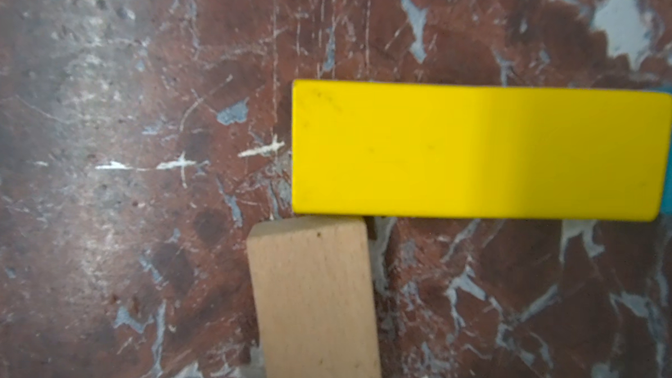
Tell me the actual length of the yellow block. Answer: Approx. 9.1 centimeters
